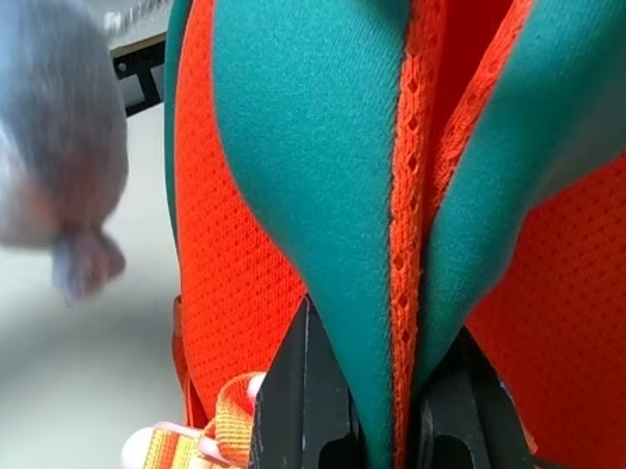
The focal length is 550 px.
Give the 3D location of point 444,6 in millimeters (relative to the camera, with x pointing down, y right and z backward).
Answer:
(-31, 18, -76)

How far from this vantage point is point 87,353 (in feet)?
1.206

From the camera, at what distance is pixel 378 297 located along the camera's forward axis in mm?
81

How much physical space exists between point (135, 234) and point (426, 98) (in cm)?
45.9

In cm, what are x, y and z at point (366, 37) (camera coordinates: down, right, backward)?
(-2.8, 0.8, -7.9)

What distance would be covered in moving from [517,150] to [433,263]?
2.0 centimetres

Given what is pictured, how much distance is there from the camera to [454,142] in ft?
0.255

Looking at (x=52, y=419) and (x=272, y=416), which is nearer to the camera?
(x=272, y=416)

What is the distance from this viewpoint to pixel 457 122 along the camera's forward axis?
0.077 m

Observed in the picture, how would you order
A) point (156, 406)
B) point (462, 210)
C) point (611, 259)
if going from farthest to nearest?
1. point (156, 406)
2. point (611, 259)
3. point (462, 210)

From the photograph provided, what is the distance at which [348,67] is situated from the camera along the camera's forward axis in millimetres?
81

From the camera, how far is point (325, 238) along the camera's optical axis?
0.086 meters

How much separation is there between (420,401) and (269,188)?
0.042 m

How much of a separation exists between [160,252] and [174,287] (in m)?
0.058

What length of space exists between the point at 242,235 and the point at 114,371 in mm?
248

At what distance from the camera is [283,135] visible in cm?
8.8

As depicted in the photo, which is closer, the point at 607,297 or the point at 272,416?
the point at 272,416

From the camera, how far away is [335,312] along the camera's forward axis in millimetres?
87

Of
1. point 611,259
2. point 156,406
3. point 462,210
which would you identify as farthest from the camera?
point 156,406

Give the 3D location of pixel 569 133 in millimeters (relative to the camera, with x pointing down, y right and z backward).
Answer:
(-14, 35, -75)

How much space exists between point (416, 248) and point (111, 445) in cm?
27.4

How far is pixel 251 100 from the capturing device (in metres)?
0.091

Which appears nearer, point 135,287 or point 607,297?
point 607,297
